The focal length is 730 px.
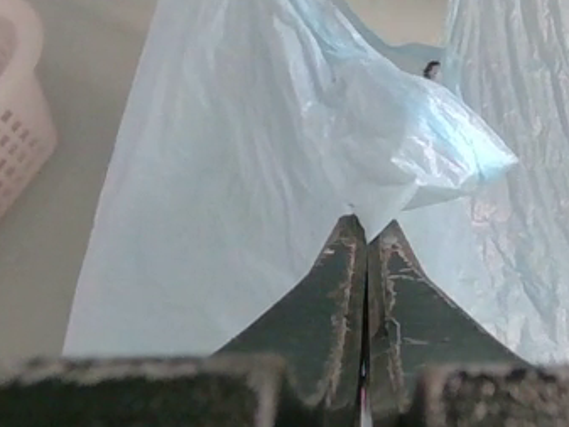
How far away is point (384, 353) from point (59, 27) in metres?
0.496

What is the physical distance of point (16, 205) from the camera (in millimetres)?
477

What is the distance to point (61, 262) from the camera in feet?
1.487

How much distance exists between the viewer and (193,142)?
21.0 cm

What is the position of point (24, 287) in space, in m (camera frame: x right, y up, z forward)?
(-0.150, -0.042, 0.453)

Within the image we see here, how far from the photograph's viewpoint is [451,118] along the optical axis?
0.501ft

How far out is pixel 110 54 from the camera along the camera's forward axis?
506 mm

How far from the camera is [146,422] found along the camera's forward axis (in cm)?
3.4

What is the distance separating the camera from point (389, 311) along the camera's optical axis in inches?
3.69

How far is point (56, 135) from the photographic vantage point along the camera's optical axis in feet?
1.562

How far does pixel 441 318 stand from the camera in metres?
0.090

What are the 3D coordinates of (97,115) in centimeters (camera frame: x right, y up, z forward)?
(-12.0, 6.5, 48.8)

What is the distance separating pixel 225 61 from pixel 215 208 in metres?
0.041

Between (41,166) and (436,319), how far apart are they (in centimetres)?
42.5

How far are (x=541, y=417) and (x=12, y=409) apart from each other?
2.4 centimetres

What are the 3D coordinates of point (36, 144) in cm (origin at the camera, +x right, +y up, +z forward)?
(-14.6, 4.3, 45.4)
